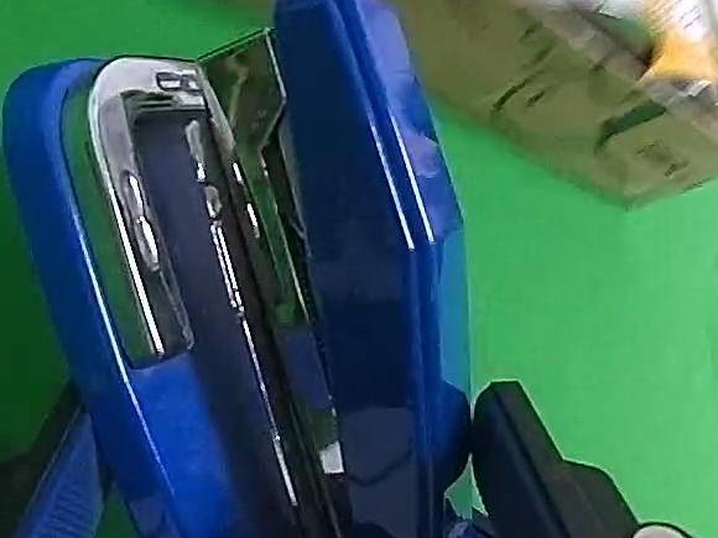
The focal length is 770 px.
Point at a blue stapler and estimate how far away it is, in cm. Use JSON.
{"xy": [242, 224], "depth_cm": 11.4}
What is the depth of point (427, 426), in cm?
10.2
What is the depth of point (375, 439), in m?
0.105
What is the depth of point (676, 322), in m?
0.418
